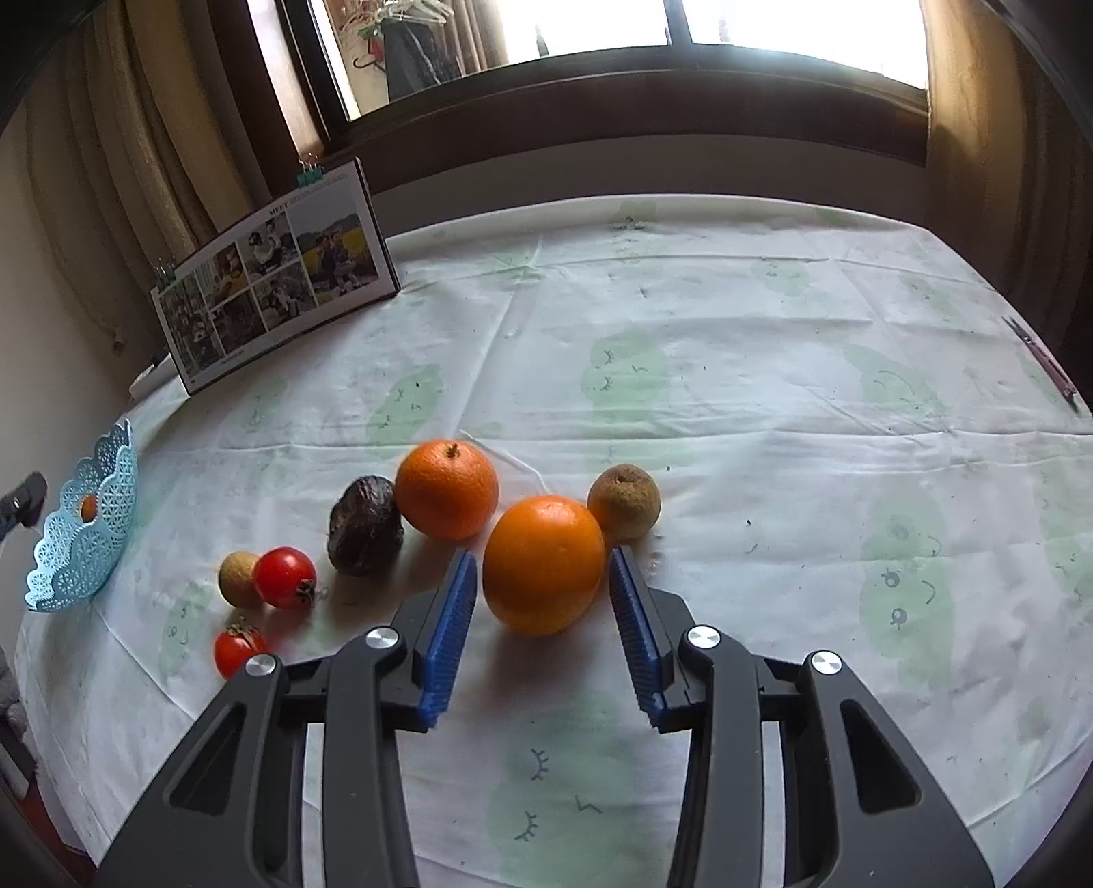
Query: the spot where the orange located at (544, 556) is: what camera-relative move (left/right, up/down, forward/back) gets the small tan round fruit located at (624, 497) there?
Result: 2.6 centimeters to the left, 1.2 centimeters down, 2.9 centimeters back
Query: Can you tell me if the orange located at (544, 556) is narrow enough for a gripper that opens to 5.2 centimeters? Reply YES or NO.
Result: YES
